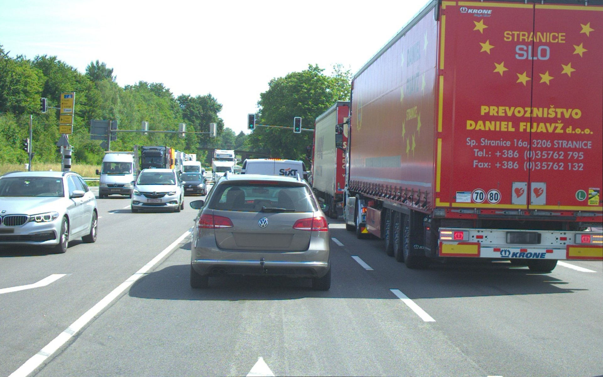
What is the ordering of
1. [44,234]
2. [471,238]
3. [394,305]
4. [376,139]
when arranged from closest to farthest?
[394,305]
[471,238]
[44,234]
[376,139]

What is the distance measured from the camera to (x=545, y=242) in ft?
48.4

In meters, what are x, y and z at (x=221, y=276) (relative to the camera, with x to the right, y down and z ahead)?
(-0.98, 1.15, 13.54)

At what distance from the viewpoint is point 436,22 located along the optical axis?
15095mm

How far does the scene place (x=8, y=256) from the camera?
18.4 metres

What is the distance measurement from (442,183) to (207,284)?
11.1 ft

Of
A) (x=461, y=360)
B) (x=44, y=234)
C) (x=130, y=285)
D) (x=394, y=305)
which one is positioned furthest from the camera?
(x=44, y=234)

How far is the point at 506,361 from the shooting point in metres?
8.79

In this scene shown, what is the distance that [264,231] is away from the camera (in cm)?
1273

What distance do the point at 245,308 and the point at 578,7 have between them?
630cm

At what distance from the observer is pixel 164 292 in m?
13.1

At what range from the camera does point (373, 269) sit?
16.9 metres

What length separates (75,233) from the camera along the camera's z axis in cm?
1976

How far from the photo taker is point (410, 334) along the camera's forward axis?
1017 cm

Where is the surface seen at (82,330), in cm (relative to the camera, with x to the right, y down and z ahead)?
(-201, 134, 997)

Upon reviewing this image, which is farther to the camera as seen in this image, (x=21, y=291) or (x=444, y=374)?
(x=21, y=291)

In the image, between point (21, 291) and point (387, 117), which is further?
point (387, 117)

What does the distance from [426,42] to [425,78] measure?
59cm

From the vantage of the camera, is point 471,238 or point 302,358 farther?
point 471,238

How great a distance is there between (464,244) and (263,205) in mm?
3303

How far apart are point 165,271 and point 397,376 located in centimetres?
814

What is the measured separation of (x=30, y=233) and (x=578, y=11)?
10.3m

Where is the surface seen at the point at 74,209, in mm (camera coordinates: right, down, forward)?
(-4157, 457, 19875)
